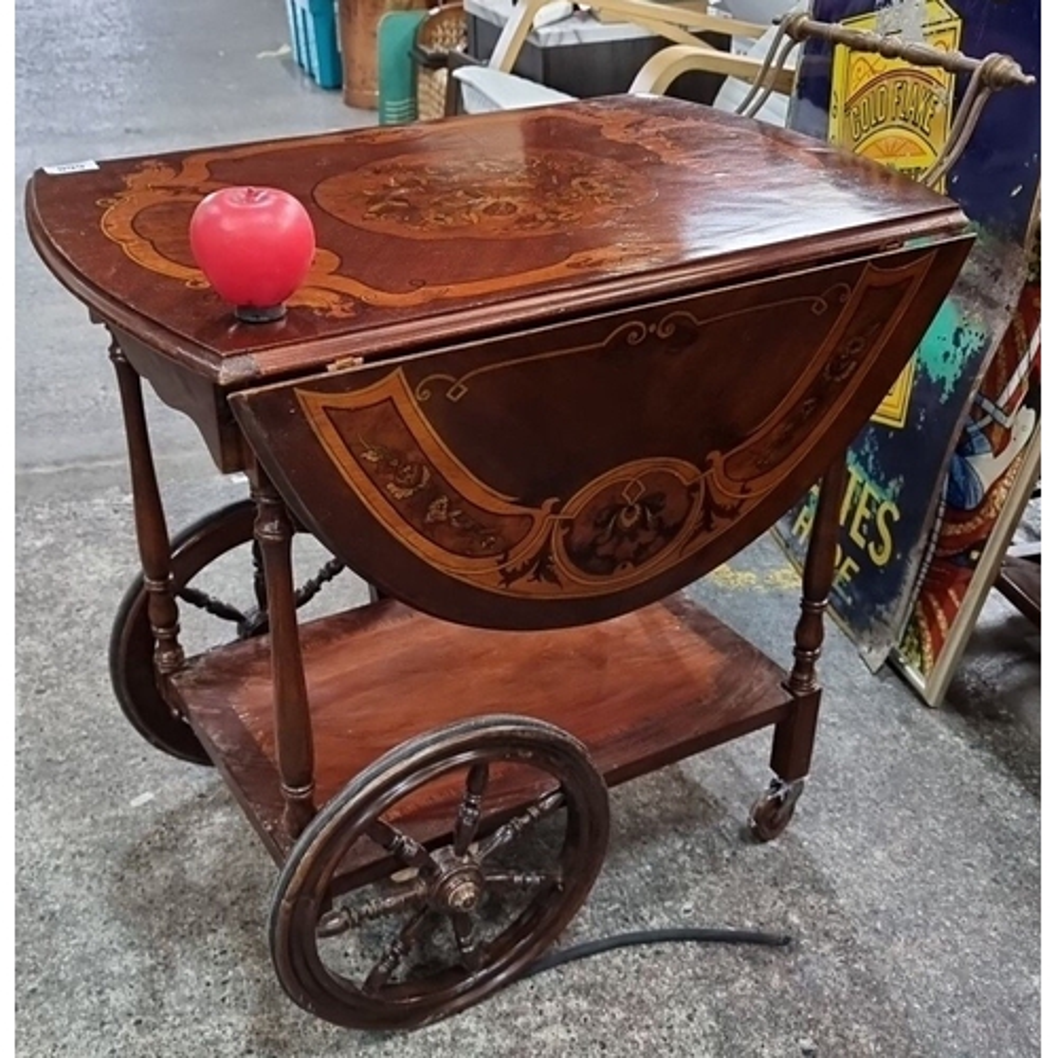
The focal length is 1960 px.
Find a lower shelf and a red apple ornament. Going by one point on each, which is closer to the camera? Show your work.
Lower shelf: at (470, 676), depth ≈ 188.1 cm
Red apple ornament: at (252, 248), depth ≈ 137.4 cm
Comparison: 137.4 < 188.1
Closer to the camera: red apple ornament
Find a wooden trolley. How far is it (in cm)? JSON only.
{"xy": [491, 491], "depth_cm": 155.7}
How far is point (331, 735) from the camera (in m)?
1.796
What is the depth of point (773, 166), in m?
1.750
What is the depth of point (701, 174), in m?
1.738
